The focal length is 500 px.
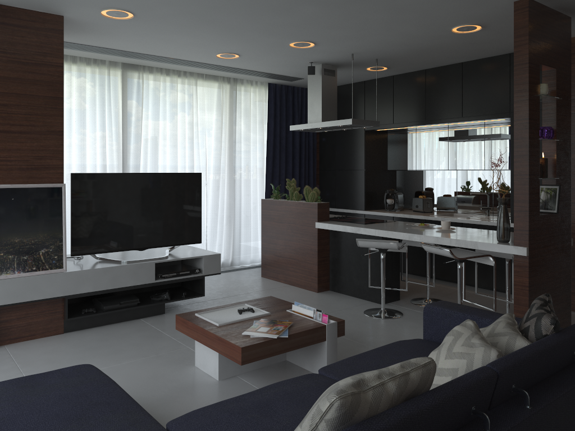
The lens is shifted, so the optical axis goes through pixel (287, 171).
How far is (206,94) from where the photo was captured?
255 inches

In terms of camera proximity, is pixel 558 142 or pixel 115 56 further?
pixel 115 56

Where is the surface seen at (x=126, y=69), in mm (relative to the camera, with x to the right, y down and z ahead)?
(-1882, -1187, 5803)

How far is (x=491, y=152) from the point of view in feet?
19.3

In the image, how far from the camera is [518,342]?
208cm

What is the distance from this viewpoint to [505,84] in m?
5.27

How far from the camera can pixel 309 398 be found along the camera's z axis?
2154 mm

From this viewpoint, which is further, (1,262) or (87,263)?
(87,263)

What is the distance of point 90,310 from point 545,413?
346cm

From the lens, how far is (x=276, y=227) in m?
5.88

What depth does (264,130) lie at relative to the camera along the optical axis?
7.05 m

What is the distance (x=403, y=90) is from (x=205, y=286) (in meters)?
3.42

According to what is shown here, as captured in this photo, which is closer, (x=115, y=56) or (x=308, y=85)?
(x=115, y=56)

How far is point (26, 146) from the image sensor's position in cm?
381

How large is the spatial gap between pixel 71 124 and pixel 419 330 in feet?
13.6

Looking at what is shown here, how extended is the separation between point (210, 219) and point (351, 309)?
2547 mm

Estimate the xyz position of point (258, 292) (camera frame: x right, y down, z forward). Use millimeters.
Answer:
(-311, 1304, 5326)

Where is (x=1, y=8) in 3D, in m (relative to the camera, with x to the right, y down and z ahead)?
(-2.13, -1.22, 3.71)

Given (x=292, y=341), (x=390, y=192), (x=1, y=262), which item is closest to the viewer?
(x=292, y=341)

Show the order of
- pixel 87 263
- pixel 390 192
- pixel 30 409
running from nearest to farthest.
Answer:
pixel 30 409, pixel 87 263, pixel 390 192

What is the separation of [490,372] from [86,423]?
5.01 ft

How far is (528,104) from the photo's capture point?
356 cm

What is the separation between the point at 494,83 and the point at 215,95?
3.41 meters
